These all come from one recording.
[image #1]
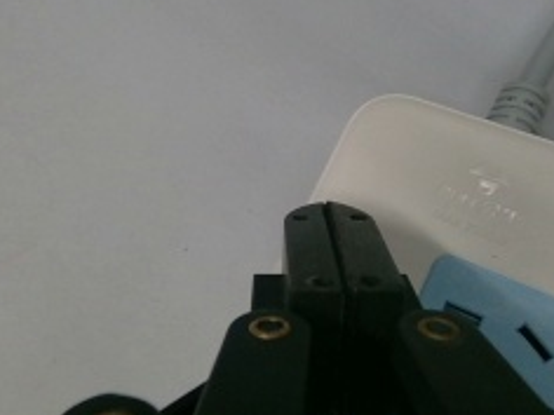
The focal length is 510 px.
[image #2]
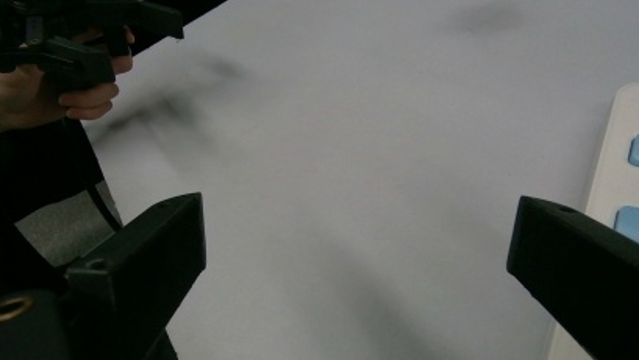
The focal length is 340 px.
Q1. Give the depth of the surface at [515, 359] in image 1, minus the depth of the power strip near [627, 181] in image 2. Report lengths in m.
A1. -0.042m

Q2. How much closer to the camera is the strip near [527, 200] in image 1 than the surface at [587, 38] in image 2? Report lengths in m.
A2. 0.132m

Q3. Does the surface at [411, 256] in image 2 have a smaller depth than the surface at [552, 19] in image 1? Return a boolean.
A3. false

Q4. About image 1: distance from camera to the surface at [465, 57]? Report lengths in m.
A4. 0.149m

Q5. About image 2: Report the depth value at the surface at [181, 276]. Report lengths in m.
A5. 0.080m

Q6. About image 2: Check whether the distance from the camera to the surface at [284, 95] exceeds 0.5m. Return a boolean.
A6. false

